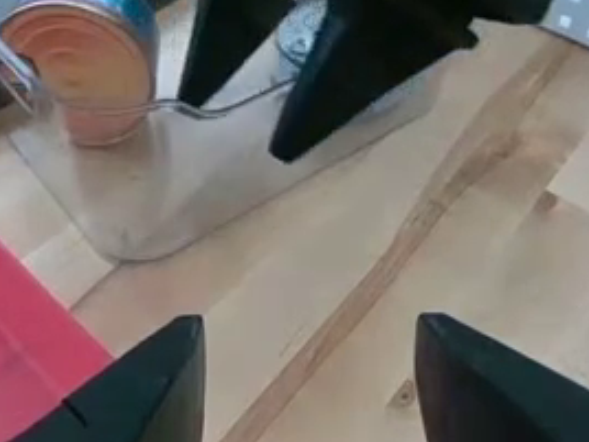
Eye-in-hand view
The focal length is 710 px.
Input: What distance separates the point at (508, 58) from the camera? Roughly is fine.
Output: 47cm
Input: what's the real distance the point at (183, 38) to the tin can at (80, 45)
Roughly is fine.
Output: 16cm
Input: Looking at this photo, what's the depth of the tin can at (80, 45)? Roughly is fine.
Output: 30cm
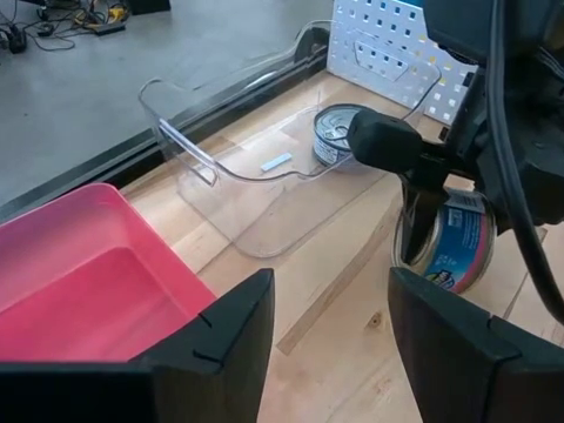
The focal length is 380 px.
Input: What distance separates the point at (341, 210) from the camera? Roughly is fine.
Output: 38cm
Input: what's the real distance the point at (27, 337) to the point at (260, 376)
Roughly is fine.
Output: 28cm
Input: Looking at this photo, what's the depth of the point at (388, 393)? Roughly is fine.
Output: 26cm
